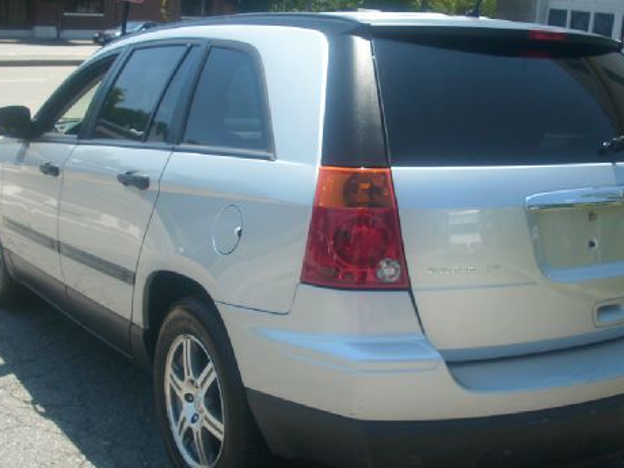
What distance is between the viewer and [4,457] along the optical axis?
388cm

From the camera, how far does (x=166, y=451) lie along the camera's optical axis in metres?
3.79

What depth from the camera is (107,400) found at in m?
4.51

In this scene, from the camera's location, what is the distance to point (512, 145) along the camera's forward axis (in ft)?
9.89

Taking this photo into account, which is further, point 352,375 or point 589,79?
point 589,79

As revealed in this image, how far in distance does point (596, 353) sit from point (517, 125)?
788mm

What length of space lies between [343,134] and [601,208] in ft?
2.90

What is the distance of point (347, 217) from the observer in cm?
280

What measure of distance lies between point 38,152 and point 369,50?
248cm

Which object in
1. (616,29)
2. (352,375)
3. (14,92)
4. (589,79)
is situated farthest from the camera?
(14,92)

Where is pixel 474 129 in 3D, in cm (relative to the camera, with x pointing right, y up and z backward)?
(52, 34, -300)

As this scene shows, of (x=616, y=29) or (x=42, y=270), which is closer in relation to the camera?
(x=42, y=270)

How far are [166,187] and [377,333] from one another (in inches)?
49.2

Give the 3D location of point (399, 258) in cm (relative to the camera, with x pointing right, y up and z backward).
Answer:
(26, -7, -276)

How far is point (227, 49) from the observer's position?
3.67 meters

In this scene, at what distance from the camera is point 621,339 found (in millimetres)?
3108

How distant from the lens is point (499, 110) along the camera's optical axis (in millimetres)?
3085

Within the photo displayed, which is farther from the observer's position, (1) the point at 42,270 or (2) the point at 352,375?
(1) the point at 42,270

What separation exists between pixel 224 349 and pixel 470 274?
0.91 metres

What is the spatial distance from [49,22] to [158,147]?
140 ft

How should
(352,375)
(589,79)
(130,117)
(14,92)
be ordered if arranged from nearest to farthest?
(352,375)
(589,79)
(130,117)
(14,92)

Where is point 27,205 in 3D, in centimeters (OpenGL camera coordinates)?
(-150, 15, -504)

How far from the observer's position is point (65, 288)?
4638mm
